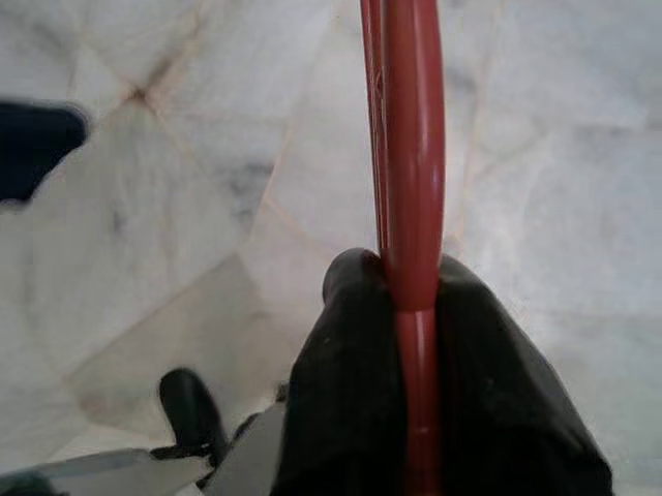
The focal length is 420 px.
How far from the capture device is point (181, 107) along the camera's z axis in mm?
678

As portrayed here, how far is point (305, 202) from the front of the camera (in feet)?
2.150

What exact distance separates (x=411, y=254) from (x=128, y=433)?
0.714 m

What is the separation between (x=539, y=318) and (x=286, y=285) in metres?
0.384

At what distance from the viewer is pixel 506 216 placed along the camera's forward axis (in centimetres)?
64.2

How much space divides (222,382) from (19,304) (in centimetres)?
35.0

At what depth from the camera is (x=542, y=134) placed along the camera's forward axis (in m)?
0.651

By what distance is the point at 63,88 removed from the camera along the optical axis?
2.270 feet

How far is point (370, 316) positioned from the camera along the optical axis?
65 mm

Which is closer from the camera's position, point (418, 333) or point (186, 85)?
point (418, 333)

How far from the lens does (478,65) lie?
0.665 meters

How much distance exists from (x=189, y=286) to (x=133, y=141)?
25.5 centimetres

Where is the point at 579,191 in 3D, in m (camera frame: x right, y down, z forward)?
(0.380, -0.084, 0.642)

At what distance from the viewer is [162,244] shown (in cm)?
66.1

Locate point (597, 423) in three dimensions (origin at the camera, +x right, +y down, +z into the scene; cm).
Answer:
(38.9, 25.9, 61.6)

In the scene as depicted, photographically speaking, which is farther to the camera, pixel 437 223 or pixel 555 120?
pixel 555 120

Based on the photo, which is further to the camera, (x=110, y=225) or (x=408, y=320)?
(x=110, y=225)

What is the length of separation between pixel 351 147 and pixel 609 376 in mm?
515

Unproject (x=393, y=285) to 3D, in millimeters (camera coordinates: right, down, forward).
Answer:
(10, 7, 71)

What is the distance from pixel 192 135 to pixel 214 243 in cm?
17.8

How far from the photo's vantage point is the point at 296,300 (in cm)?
64.3
